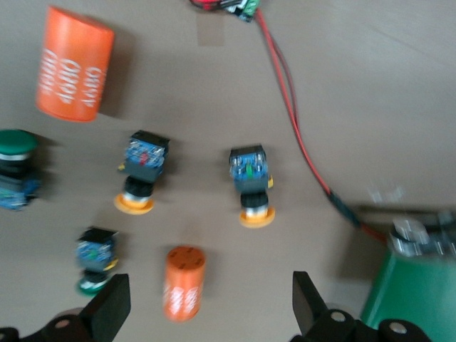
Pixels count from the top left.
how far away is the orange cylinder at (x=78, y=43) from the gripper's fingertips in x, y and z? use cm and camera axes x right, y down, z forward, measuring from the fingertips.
(-10.6, -16.3, 4.6)
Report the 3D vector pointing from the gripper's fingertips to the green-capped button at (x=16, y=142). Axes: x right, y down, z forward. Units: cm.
(-19.7, -9.3, 10.1)
